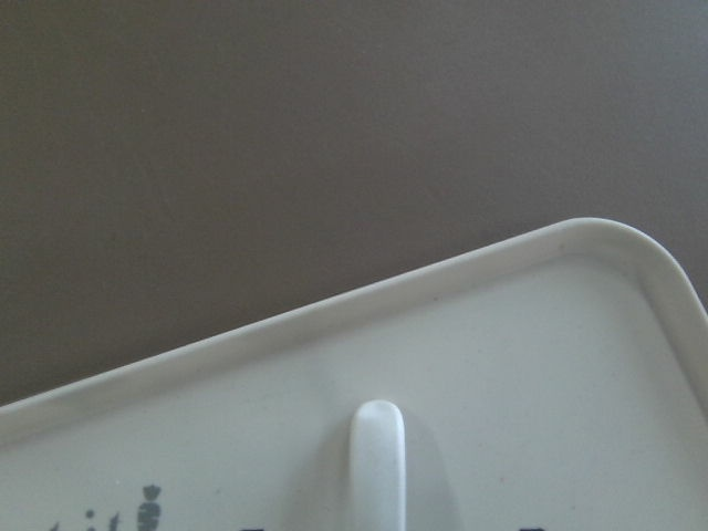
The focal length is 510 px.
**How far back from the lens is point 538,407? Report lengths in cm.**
17.7 centimetres

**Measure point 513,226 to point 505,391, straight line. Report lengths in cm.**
6.1 centimetres

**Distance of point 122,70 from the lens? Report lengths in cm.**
20.4 centimetres

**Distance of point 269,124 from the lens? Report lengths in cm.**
20.1 centimetres

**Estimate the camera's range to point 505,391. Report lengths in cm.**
17.7 centimetres

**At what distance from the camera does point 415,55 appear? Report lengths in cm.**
21.2 centimetres

